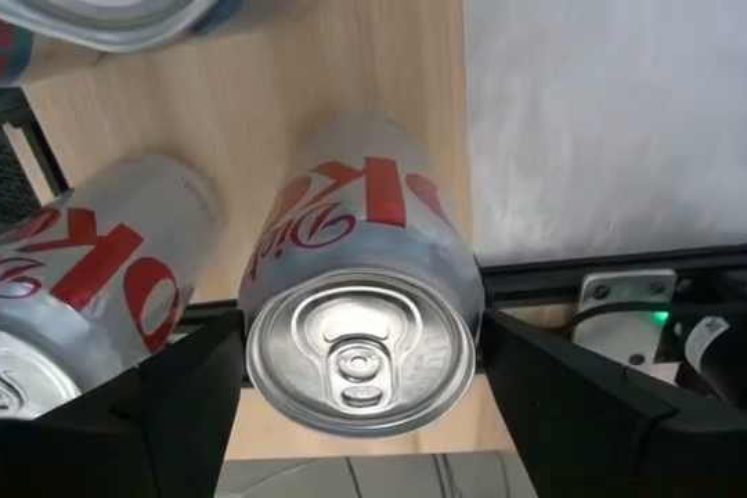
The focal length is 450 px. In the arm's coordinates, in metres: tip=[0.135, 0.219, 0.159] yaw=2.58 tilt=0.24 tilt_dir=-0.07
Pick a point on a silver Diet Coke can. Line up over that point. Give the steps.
Silver Diet Coke can: at (358, 277)
Where the gripper would land: (363, 333)
Gap right in the image ≈ 0.000 m
Gap up in the image ≈ 0.021 m
Image right, in the arm's axes = (cos(yaw), sin(yaw)) = (cos(2.58), sin(2.58)) = (-0.846, 0.533)
Image up, in the arm's axes = (-sin(yaw), cos(yaw)) = (-0.533, -0.846)
Move = gap right × image right + gap up × image up = 0.000 × (-0.846, 0.533) + 0.021 × (-0.533, -0.846) = (-0.011, -0.018) m
Target = tip + move = (0.135, 0.219) + (-0.011, -0.018) = (0.124, 0.201) m
Distance to move = √((-0.011)² + (-0.018)²) = 0.021 m
Lined up already (within 0.02 m)? 0.021 ≥ 0.02, so no
